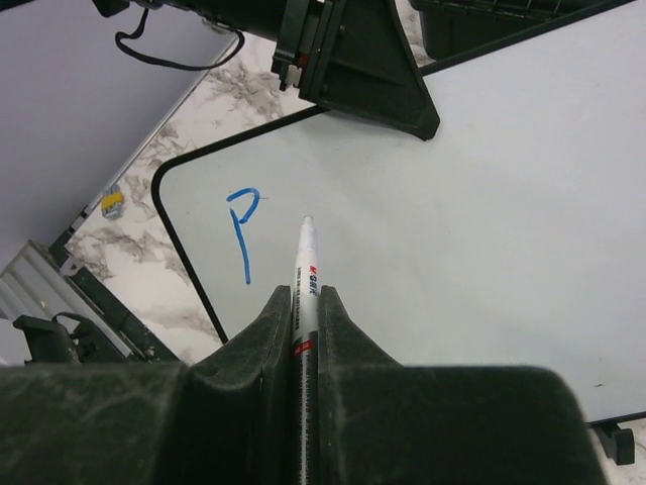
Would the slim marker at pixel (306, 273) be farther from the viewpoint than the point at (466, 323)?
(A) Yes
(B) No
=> B
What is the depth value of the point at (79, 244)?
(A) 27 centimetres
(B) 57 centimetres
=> B
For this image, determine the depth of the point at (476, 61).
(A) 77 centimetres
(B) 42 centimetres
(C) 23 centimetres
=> C
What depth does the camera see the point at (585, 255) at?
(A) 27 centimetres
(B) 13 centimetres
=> A
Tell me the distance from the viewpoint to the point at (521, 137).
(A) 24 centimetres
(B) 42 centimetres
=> A
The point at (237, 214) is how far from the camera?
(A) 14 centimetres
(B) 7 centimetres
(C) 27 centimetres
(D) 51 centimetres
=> C
